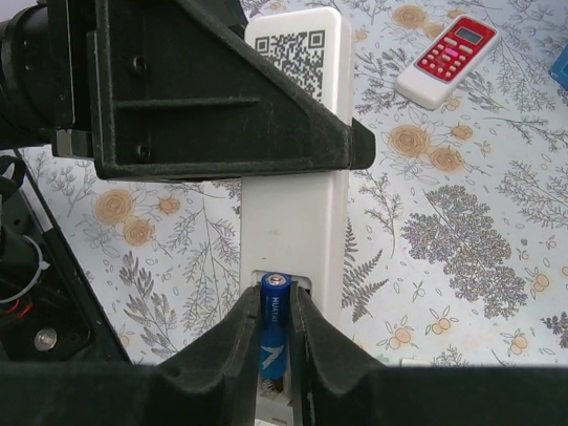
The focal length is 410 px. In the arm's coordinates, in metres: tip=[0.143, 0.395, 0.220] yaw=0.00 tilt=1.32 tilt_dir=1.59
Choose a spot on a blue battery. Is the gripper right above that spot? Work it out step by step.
Blue battery: at (274, 323)
Spot straight below the gripper: (275, 296)
Error right in the picture ≈ 0.000 m
Error up in the picture ≈ -0.011 m
Picture right, in the arm's axes = (cos(yaw), sin(yaw)) = (cos(0.00), sin(0.00)) = (1.000, 0.000)
Picture up, in the arm's axes = (-sin(yaw), cos(yaw)) = (0.000, 1.000)
Move = error right · picture right + error up · picture up = 0.000 · (1.000, 0.000) + (-0.011) · (0.000, 1.000) = (0.000, -0.011) m
Target = tip + move = (0.143, 0.395) + (0.000, -0.011) = (0.143, 0.384) m
Length of the move = √(0.000² + (-0.011)²) = 0.011 m
Lined up (within 0.02 m)? 0.011 < 0.02, so yes
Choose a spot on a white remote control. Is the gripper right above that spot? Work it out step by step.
White remote control: at (295, 229)
Spot straight below the gripper: (275, 296)
Error right in the picture ≈ 0.008 m
Error up in the picture ≈ 0.018 m
Picture right, in the arm's axes = (cos(yaw), sin(yaw)) = (cos(0.00), sin(0.00)) = (1.000, 0.000)
Picture up, in the arm's axes = (-sin(yaw), cos(yaw)) = (0.000, 1.000)
Move = error right · picture right + error up · picture up = 0.008 · (1.000, 0.000) + 0.018 · (0.000, 1.000) = (0.008, 0.018) m
Target = tip + move = (0.143, 0.395) + (0.008, 0.018) = (0.151, 0.413) m
Length of the move = √(0.008² + 0.018²) = 0.01970 m
Lined up (within 0.02 m)? 0.01970 < 0.02, so yes
